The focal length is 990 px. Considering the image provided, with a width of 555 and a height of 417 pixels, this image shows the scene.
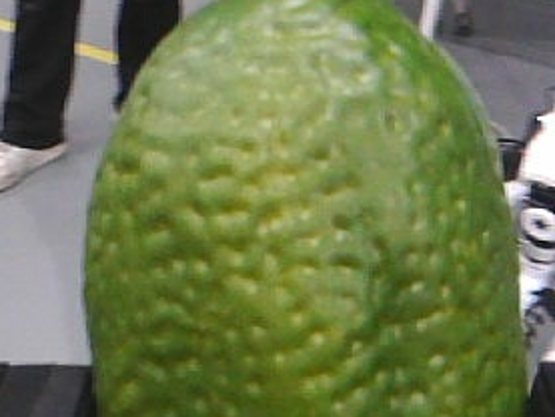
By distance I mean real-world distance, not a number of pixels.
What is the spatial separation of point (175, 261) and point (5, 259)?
2.19 m

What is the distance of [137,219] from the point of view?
10.9 centimetres

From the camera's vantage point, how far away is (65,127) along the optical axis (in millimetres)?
2566

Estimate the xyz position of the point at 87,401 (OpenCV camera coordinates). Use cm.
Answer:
(-2.1, 2.1, 10.9)

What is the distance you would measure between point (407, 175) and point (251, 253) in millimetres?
19

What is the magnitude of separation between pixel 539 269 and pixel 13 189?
144.7cm

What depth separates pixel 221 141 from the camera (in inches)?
4.13

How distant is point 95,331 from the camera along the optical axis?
115 millimetres

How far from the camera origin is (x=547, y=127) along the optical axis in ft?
4.31

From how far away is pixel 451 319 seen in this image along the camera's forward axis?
0.10m

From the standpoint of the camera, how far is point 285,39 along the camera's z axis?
0.11m

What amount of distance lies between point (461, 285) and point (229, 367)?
0.03 metres

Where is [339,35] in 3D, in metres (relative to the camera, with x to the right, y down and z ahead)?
(0.007, -0.019, 0.107)

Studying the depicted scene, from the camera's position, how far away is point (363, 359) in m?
0.10

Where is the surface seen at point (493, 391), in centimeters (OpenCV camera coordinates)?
(2.4, 2.0, 10.8)

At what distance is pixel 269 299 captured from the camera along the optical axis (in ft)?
0.33

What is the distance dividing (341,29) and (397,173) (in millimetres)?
17

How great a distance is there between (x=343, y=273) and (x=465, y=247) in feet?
0.05
